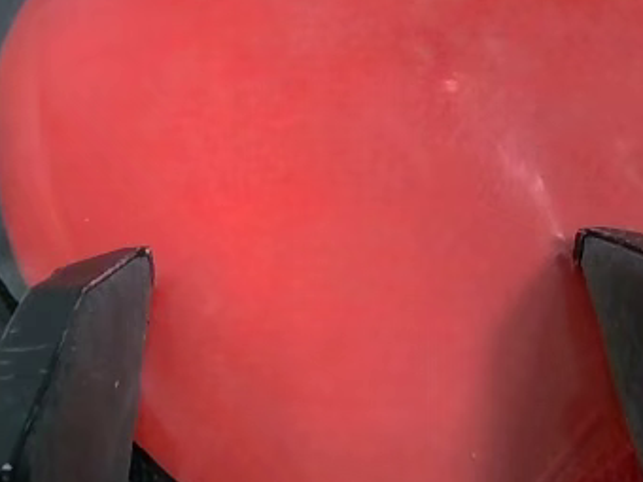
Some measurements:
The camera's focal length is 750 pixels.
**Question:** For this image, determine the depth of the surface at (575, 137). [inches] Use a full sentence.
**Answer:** From the lens, the surface at (575, 137) is about 4.9 in away.

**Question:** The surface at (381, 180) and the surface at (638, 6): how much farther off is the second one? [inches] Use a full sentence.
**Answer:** The depth of the surface at (638, 6) exceeds that of the surface at (381, 180) by 0.9 in.

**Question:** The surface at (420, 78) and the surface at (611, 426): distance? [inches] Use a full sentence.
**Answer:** From the surface at (420, 78) to the surface at (611, 426) it is 2.5 in.

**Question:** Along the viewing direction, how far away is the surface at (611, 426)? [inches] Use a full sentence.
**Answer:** The estimated depth of the surface at (611, 426) from the camera is 4.0 in.

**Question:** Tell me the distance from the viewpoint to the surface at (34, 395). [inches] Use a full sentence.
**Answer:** Measured from the camera, the surface at (34, 395) is 2.5 in away.

